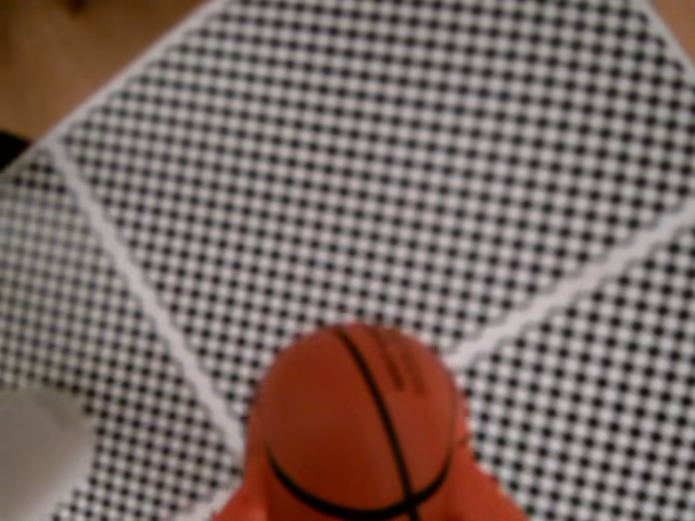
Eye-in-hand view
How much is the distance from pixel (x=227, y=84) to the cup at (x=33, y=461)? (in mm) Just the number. 189
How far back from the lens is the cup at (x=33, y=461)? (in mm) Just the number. 155
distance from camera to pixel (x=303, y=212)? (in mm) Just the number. 183
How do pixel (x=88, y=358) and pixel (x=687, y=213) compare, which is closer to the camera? pixel (x=687, y=213)
